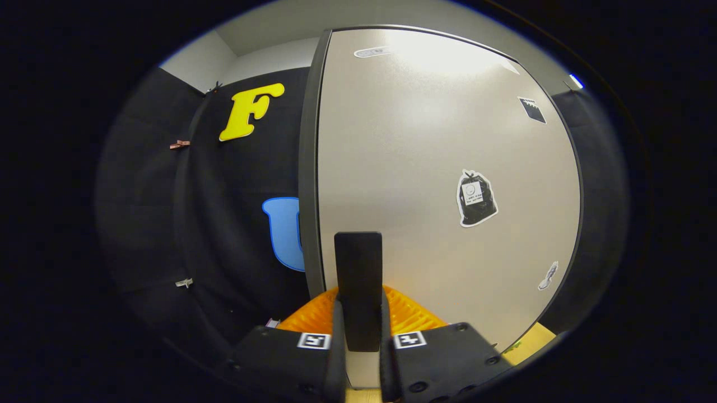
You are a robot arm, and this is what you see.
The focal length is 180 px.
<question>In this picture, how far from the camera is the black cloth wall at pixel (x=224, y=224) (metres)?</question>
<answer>0.52 metres.</answer>
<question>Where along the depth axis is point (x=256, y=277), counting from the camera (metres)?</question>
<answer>About 0.54 metres from the camera.</answer>
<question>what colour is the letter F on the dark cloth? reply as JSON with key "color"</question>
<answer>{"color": "yellow"}</answer>
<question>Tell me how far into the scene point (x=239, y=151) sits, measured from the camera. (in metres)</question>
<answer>Around 0.54 metres.</answer>
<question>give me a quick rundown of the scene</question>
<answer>Fisheye view facing a big pale beige panel with a dark edge and several stickers on it, including one that looks like a black bag. To the left is black cloth with large coloured letter shapes on it. The gripper, with orange fingers and a black upright piece in the middle, is at the bottom.</answer>
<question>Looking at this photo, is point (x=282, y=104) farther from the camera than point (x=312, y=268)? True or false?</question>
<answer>True</answer>
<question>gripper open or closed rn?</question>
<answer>Mostly closed, jaws close together</answer>
